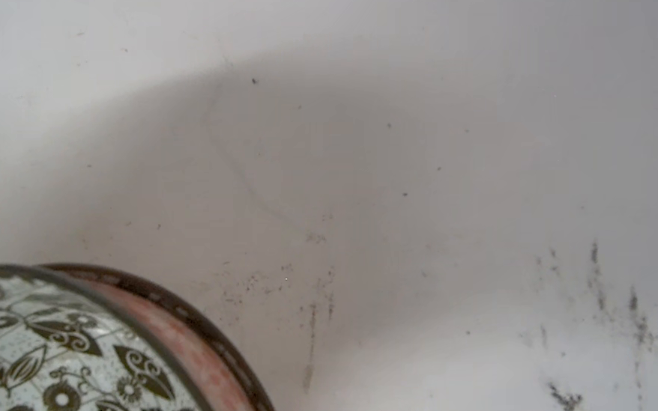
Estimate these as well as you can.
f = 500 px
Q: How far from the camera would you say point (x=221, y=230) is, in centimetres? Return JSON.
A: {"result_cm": 16.9}
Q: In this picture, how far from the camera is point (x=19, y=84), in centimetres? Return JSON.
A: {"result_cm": 17.5}
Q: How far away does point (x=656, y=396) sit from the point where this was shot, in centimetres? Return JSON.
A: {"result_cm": 16.2}
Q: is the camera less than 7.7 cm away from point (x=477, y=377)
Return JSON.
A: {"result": false}
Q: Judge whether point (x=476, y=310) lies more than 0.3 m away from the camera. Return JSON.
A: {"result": false}
